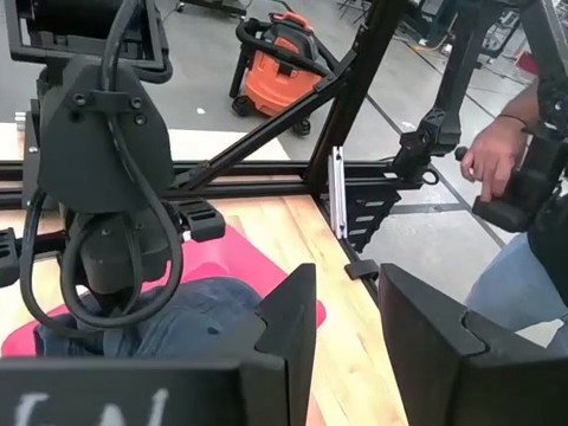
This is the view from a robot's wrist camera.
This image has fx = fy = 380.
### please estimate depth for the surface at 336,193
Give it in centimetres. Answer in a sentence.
The surface at 336,193 sits 64 cm from the camera.

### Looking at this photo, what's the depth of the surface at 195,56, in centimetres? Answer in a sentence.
Relative to the camera, the surface at 195,56 sits at a depth of 301 cm.

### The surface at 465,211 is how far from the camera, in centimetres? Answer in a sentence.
The depth of the surface at 465,211 is 247 cm.

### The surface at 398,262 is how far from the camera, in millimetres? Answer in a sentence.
The surface at 398,262 has a depth from the camera of 1917 mm.

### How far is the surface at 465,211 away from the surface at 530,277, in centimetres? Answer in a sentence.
Measured in 3D, the distance from the surface at 465,211 to the surface at 530,277 is 182 cm.

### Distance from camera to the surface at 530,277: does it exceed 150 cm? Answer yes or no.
no

